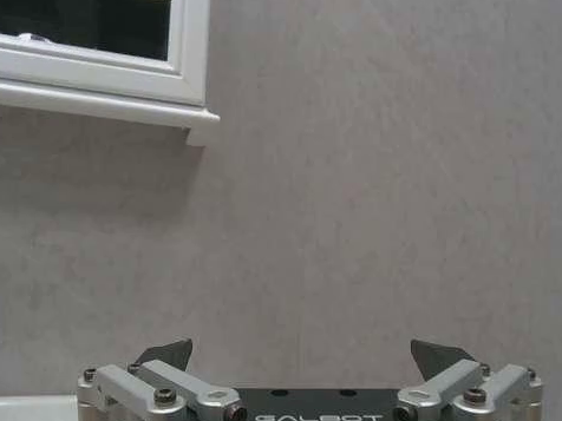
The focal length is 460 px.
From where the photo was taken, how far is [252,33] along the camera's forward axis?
2.435 feet

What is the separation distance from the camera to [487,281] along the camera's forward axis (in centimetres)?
82.4

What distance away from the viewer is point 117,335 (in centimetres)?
63.6

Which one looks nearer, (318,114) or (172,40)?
(172,40)

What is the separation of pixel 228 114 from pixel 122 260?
0.882ft

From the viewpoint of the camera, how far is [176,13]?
23.58 inches

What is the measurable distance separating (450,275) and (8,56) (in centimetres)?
72.5

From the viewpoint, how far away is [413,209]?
2.611 feet

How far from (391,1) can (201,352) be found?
2.195 ft

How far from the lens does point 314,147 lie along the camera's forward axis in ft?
2.473

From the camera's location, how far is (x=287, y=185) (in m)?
0.734

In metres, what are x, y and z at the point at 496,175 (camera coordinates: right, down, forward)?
(0.396, -0.065, 0.853)

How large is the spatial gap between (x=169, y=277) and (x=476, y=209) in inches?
21.66

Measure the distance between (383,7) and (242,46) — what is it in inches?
10.54

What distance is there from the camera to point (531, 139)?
885 mm

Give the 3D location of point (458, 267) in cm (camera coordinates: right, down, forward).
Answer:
(31.4, 10.1, 81.0)

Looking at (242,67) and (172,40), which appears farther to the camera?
(242,67)

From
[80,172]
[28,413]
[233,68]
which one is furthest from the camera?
[233,68]

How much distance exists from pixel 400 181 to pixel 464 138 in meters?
0.157

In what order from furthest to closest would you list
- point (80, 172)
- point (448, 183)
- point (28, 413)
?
point (448, 183) > point (80, 172) > point (28, 413)

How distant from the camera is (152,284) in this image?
65.8cm

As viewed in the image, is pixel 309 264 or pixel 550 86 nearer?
pixel 309 264

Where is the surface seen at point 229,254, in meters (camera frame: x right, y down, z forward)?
(-0.078, 0.067, 0.696)
